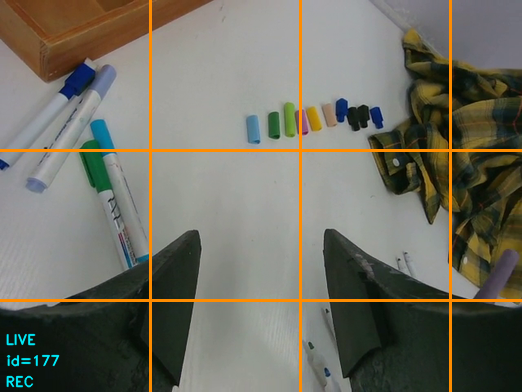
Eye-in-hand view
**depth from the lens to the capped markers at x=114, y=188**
About 25.0 cm.

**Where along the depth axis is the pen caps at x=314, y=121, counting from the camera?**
About 40.5 cm.

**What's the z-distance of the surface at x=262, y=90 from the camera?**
About 37.7 cm.

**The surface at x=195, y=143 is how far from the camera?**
About 30.9 cm.

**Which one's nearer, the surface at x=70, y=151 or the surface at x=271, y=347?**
The surface at x=70, y=151.

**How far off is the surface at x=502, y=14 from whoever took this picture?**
About 58.6 cm.

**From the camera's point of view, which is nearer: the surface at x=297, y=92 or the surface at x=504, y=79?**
The surface at x=297, y=92.

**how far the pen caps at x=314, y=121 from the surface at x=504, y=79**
About 36.8 cm.

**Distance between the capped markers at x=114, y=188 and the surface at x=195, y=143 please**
About 9.0 cm.

